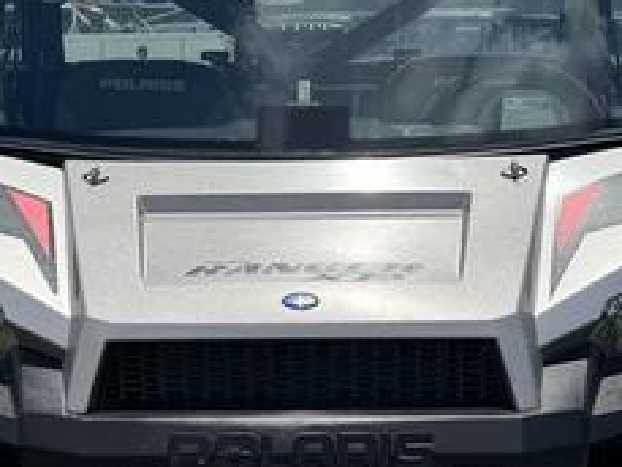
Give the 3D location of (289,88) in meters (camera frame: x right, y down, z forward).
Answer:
(-0.05, -0.31, 2.80)

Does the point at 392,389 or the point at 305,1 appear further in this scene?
the point at 305,1

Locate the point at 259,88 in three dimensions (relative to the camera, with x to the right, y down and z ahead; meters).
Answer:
(-0.11, -0.31, 2.80)

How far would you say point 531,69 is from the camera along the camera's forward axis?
110 inches

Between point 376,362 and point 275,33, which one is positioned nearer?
point 376,362

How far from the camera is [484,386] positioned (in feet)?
7.23

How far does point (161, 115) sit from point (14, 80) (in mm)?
349

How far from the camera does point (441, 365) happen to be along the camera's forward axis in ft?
7.26

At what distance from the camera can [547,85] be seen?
2781mm

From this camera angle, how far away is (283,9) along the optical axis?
2889 mm

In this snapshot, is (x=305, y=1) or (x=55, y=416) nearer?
(x=55, y=416)

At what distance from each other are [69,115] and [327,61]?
1.84 feet

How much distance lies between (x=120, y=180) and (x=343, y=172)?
1.41 ft

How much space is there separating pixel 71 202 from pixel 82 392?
1.47 feet

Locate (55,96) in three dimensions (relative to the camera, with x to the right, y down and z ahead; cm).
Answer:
(-55, -29, 285)

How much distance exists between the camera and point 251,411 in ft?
7.24

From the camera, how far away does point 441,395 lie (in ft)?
7.27

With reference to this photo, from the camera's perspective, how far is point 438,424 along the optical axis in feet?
7.12

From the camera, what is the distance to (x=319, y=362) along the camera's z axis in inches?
87.4

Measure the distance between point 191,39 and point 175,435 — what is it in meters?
1.05

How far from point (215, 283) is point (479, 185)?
559mm
